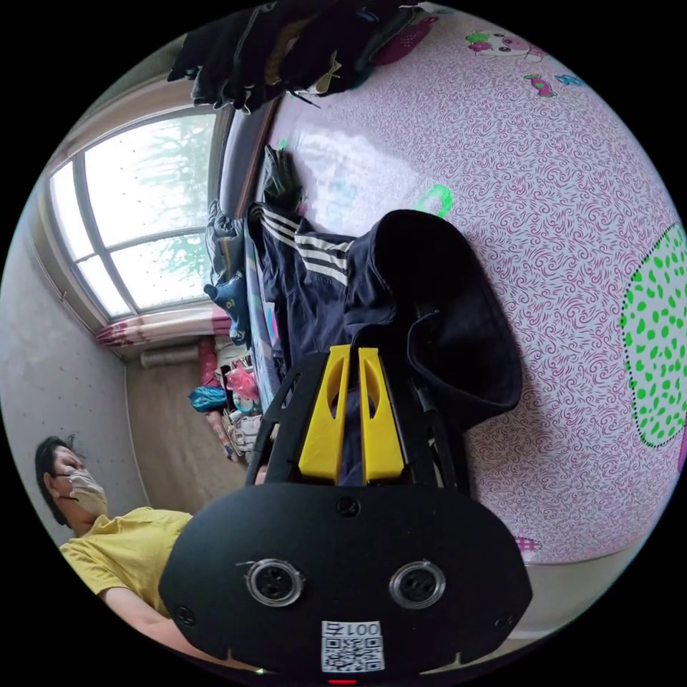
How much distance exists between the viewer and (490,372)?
0.137 m

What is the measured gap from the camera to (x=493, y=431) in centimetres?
14.8

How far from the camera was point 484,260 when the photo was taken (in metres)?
0.134

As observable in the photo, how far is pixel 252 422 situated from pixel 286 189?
203.1 centimetres

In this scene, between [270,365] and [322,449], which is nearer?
[322,449]

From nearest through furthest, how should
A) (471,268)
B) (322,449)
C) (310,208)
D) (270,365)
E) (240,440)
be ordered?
(322,449)
(471,268)
(310,208)
(270,365)
(240,440)

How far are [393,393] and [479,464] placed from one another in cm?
16.8

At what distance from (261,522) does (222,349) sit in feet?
10.405

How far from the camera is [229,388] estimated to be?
172.4 centimetres

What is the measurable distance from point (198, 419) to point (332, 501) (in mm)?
3507

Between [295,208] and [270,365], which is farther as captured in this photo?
[270,365]

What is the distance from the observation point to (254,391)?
1.721 m

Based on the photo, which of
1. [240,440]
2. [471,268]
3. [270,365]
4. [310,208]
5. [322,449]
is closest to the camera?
[322,449]

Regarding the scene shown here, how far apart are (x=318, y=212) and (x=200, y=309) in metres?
2.705

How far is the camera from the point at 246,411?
75.96 inches

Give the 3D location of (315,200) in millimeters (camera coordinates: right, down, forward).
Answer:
(-69, -322, 363)

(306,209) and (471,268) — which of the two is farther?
(306,209)

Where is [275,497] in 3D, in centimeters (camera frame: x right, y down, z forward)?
(-2.0, 4.0, 4.5)

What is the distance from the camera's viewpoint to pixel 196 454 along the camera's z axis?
2.311m

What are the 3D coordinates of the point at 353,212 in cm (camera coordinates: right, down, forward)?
(0.9, -21.1, 26.9)

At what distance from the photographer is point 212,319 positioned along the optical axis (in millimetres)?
2293

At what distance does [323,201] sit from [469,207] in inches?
12.35

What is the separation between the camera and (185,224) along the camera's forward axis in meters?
1.388
